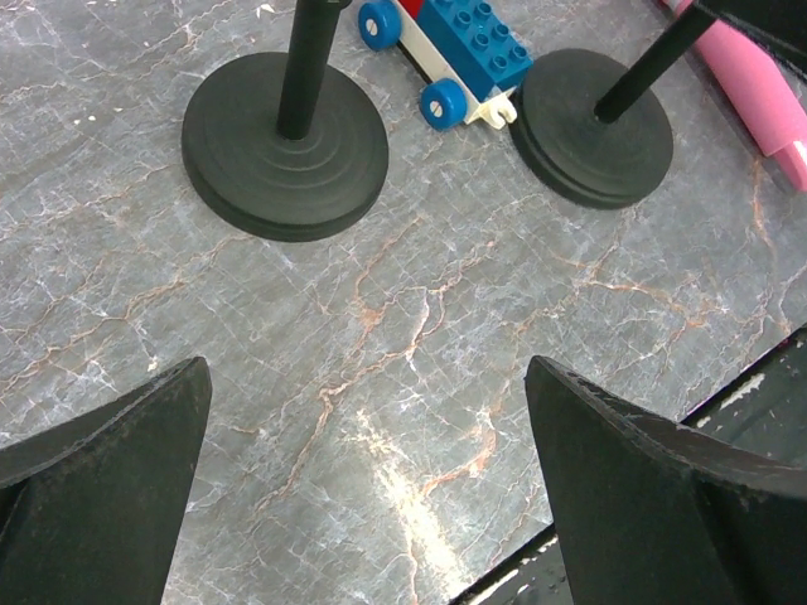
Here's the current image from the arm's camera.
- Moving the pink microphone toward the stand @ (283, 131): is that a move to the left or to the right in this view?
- left
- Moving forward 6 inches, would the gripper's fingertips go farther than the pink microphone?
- no
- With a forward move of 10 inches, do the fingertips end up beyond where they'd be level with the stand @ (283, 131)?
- yes
